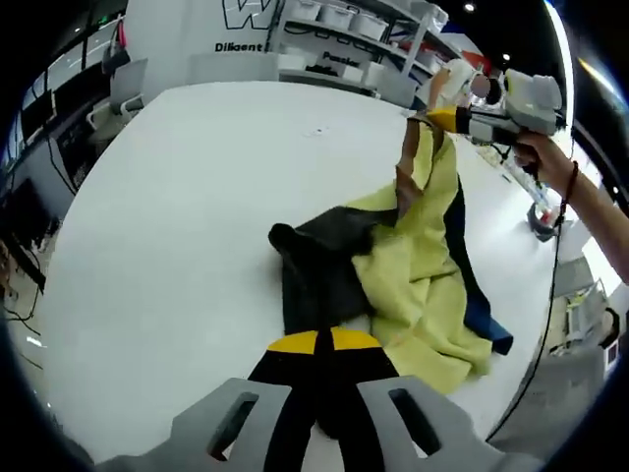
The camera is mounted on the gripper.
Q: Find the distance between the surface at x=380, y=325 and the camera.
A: 15.1 cm.
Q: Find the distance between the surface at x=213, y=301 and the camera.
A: 14.8 cm.
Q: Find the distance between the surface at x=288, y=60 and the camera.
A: 138.4 cm.
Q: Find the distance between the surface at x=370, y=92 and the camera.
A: 187.5 cm.
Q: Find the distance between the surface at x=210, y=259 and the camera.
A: 17.1 cm.
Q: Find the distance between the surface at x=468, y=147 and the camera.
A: 92.3 cm.
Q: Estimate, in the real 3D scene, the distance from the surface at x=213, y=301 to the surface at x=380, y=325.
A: 13.6 cm.
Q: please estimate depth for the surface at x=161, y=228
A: 17.4 cm.
